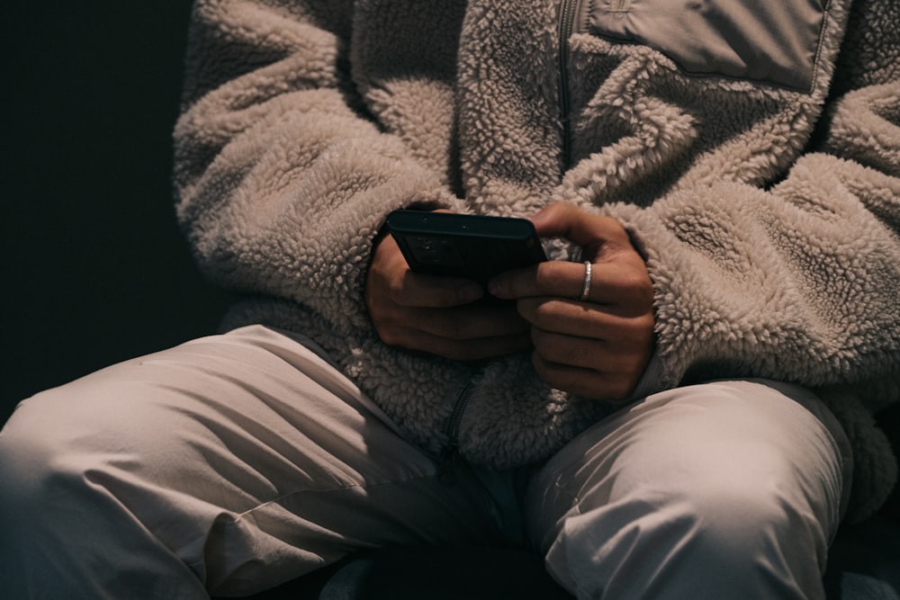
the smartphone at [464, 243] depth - 75 cm
